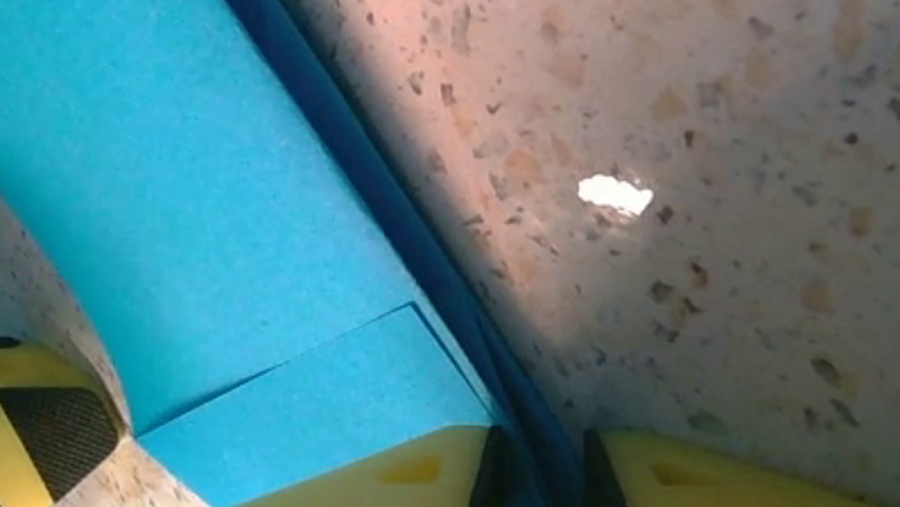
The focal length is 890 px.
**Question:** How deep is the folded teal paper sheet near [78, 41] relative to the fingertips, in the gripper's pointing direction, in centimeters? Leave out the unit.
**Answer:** 4.8

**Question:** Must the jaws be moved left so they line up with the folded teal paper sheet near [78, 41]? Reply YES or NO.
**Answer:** YES

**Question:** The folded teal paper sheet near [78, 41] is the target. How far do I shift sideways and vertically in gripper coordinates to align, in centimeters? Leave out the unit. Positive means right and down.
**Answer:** -6.5, -3.0

